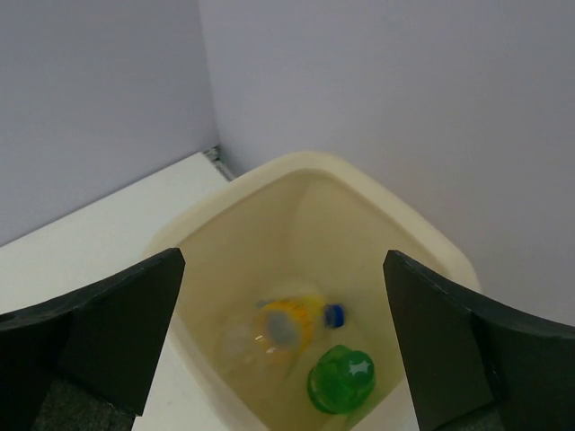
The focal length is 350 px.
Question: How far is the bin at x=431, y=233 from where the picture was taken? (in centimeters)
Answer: 28.0 centimeters

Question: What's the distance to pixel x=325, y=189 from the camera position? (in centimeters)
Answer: 33.8 centimeters

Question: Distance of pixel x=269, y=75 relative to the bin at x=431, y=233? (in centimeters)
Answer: 28.5 centimeters

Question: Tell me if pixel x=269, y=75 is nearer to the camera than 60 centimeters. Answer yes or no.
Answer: Yes

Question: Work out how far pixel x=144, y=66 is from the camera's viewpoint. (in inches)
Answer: 19.4 inches

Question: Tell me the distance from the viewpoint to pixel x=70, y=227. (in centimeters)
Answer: 55.9 centimeters

